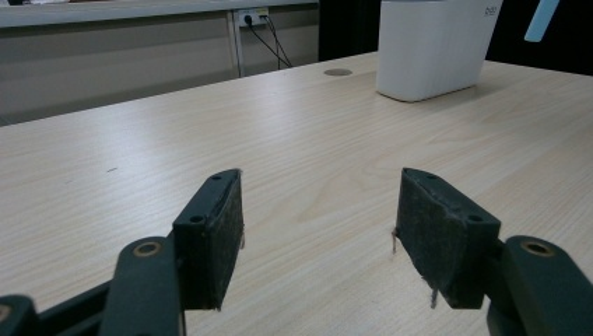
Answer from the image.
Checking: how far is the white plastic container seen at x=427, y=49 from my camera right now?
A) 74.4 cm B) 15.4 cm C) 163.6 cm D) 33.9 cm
D
